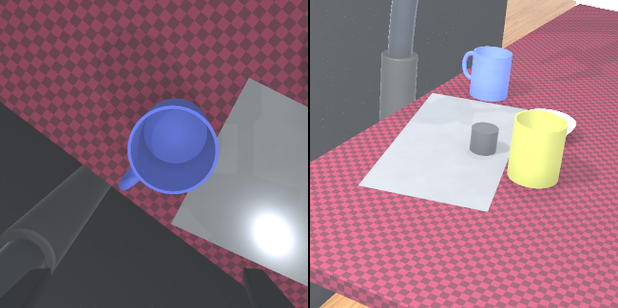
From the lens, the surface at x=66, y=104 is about 14 in away.
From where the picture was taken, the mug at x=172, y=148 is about 14 in away.
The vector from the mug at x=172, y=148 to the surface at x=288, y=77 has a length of 6 in.
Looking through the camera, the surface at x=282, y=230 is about 15 in away.
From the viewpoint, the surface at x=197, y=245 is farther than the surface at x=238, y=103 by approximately 2 in.
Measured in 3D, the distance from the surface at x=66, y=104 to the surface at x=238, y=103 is 8 in.
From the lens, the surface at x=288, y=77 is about 13 in away.
